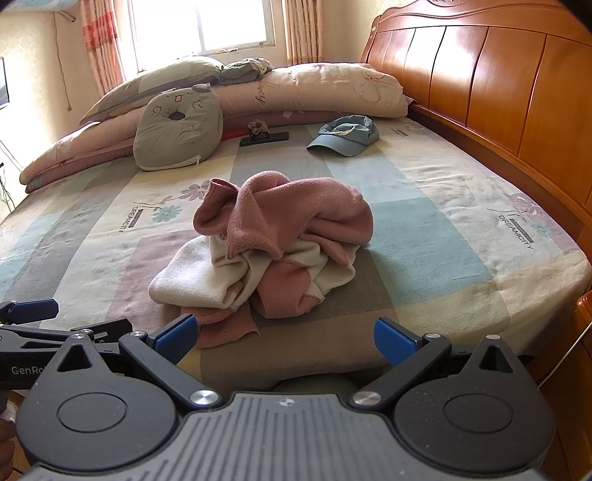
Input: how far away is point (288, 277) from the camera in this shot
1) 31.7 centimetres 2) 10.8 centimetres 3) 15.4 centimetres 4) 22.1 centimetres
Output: 1) 31.7 centimetres
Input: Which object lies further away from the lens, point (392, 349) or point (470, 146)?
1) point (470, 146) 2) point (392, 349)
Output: 1) point (470, 146)
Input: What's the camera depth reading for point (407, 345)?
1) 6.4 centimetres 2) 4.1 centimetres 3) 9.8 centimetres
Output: 3) 9.8 centimetres
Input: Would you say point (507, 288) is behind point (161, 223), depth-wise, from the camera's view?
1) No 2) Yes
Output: 1) No
